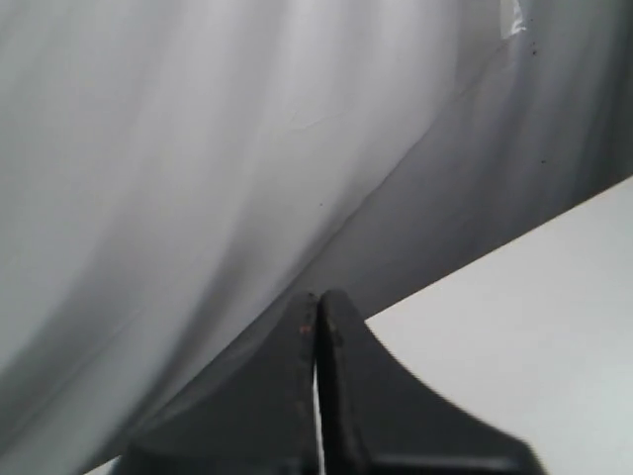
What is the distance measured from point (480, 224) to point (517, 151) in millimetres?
174

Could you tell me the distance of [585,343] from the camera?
0.594 m

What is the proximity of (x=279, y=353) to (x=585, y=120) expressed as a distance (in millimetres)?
1188

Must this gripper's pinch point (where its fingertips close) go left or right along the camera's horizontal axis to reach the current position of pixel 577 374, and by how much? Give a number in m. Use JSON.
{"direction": "right", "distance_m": 0.300}

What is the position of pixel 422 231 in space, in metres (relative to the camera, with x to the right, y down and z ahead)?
(0.232, 0.033, 1.043)

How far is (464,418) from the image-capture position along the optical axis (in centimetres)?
6.5

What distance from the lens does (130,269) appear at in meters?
0.826

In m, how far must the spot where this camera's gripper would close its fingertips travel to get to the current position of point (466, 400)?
0.534

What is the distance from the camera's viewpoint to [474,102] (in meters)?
0.965

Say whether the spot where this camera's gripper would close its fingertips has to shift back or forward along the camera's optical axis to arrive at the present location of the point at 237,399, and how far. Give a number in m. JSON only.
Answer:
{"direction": "back", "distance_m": 0.051}

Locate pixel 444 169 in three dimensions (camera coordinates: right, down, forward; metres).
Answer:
(0.267, -0.094, 1.002)

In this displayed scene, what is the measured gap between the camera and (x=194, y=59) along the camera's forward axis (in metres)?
0.738

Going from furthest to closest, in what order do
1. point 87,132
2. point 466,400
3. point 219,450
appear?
point 87,132
point 466,400
point 219,450

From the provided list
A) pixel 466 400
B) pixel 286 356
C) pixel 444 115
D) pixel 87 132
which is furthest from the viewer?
pixel 444 115

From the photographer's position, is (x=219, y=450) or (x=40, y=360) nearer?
(x=219, y=450)

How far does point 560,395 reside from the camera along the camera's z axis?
0.552 m

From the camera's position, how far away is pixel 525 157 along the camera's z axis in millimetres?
1068

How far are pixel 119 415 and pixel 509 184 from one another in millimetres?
932

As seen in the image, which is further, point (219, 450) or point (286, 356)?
point (286, 356)

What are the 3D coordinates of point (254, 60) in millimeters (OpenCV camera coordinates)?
(-95, -244, 772)

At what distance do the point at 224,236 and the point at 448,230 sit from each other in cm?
49.7

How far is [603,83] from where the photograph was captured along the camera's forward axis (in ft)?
3.475

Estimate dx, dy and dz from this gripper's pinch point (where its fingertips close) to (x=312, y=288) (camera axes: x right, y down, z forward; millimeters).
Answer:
(-7, 117, 873)

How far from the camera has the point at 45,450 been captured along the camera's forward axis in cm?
91.2

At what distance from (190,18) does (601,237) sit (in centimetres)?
68.2

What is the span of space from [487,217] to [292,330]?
1.074 meters

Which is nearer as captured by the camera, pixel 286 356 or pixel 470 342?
pixel 286 356
